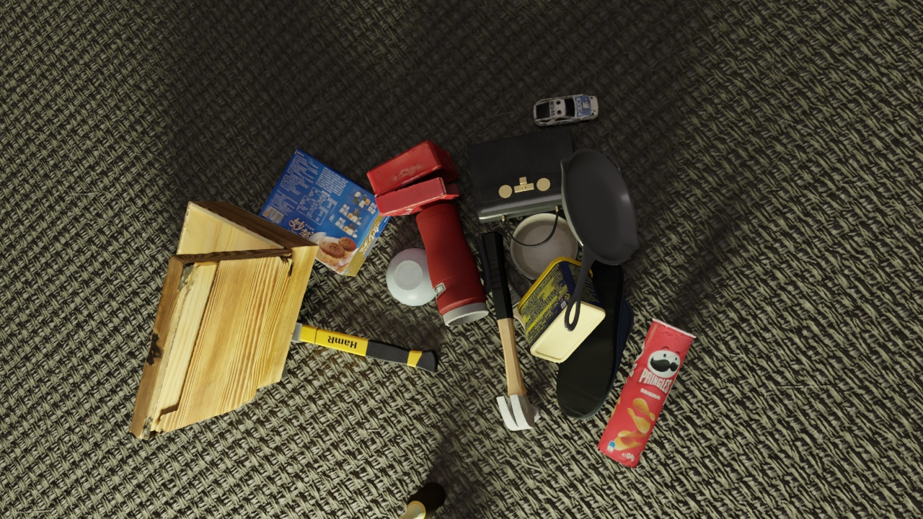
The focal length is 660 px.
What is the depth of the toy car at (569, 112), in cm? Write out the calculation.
Opposite edges: (532, 114), (598, 105)
True size across the view: about 11.5 cm
Apparent size = sqrt((598 - 532)^2 + (114 - 105)^2) = 67 px
Distance from the camera = focal length * true size / apparent size = 660 * 11.5 / 67 = 113.3 cm
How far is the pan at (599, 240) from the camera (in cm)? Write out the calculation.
Opposite edges: (574, 152), (577, 323)
True size across the view: about 26.6 cm
Apparent size = sqrt((577 - 574)^2 + (323 - 152)^2) = 171 px
Distance from the camera = focal length * true size / apparent size = 660 * 26.6 / 171 = 102.7 cm
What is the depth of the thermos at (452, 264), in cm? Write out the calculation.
Opposite edges: (437, 203), (468, 323)
True size across the view: about 21.5 cm
Apparent size = sqrt((468 - 437)^2 + (323 - 203)^2) = 124 px
Distance from the camera = focal length * true size / apparent size = 660 * 21.5 / 124 = 114.4 cm
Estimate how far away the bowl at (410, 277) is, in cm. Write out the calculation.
Opposite edges: (411, 247), (411, 306)
True size across the view: about 10.5 cm
Apparent size = 306 - 247 = 59 px
Distance from the camera = focal length * true size / apparent size = 660 * 10.5 / 59 = 117.5 cm
